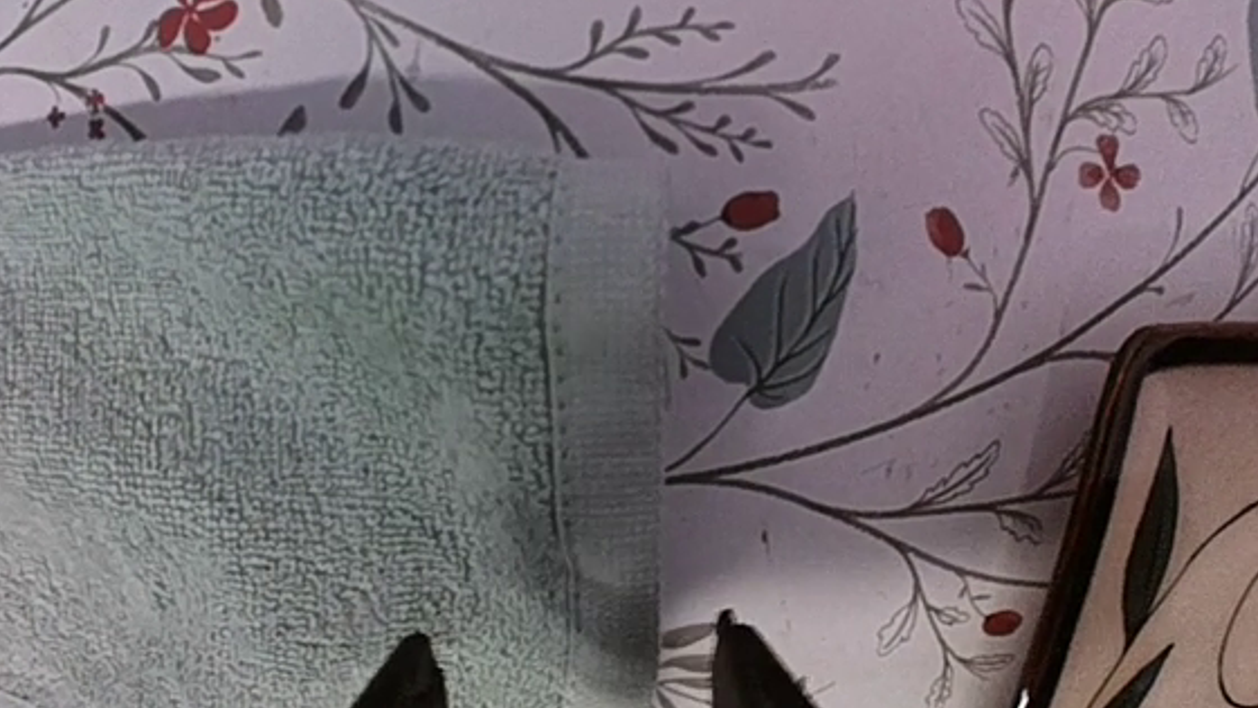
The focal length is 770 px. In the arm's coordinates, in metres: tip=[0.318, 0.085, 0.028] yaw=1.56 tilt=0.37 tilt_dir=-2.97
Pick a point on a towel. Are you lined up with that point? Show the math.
Towel: pixel (214, 416)
Spot straight below the gripper: (585, 610)
Gap right in the image ~ -0.056 m
Gap up in the image ~ 0.029 m
Image right, in the arm's axes = (cos(yaw), sin(yaw)) = (cos(1.56), sin(1.56)) = (0.011, 1.000)
Image up, in the arm's axes = (-sin(yaw), cos(yaw)) = (-1.000, 0.011)
Move = gap right * image right + gap up * image up = -0.056 * (0.011, 1.000) + 0.029 * (-1.000, 0.011) = (-0.030, -0.056) m
Goal = tip + move = (0.318, 0.085) + (-0.030, -0.056) = (0.288, 0.029) m
Distance to move = sqrt((-0.030)**2 + (-0.056)**2) = 0.064 m
Lined up (within 0.02 m)? 0.064 >= 0.02, so no
